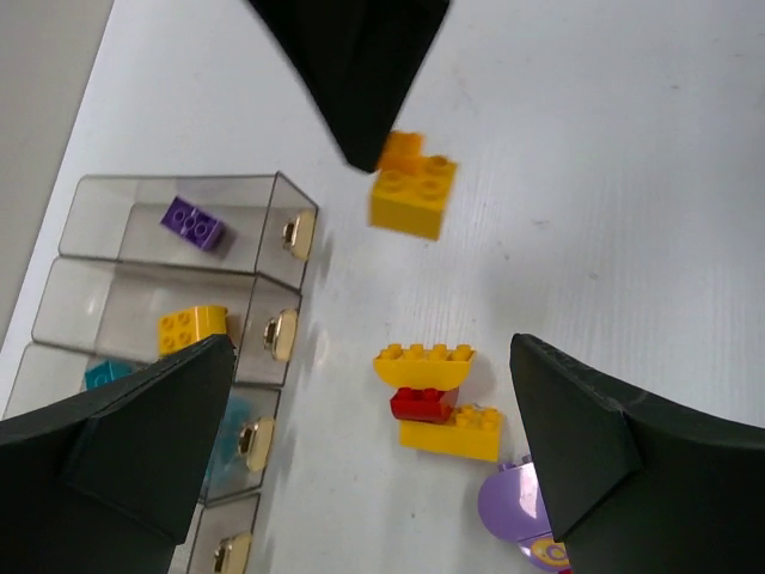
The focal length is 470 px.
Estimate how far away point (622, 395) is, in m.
0.092
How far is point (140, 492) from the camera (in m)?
0.096
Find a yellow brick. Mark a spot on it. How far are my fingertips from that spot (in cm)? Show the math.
Where the fingertips would meet: at (367, 344), depth ≈ 14.9 cm
Yellow brick: at (408, 203), depth ≈ 19.3 cm
Forward = object depth - fingertip depth = 19.3 - 14.9 = 4.4 cm
Right of the fingertips ≈ 1.5 cm
Down from the fingertips ≈ -5.3 cm
Total distance = √(forward² + right² + down²) = √(4.4² + 1.5² + (-5.3)²) = 7.0 cm
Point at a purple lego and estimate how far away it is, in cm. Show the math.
Position in the image: (184, 218)
Opposite edges: (185, 238), (201, 210)
Apparent span = √((201 - 185)² + (238 - 210)²) = 32 px
True span ≈ 2.9 cm
Depth = focal length · true span / apparent span = 470 · 2.9 / 32 = 42.6 cm
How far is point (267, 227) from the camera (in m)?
0.340
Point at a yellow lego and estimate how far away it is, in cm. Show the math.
Position in the image: (471, 433)
Opposite edges: (400, 424), (500, 435)
Apparent span = √((500 - 400)² + (435 - 424)²) = 101 px
True span ≈ 6.3 cm
Depth = focal length · true span / apparent span = 470 · 6.3 / 101 = 29.3 cm
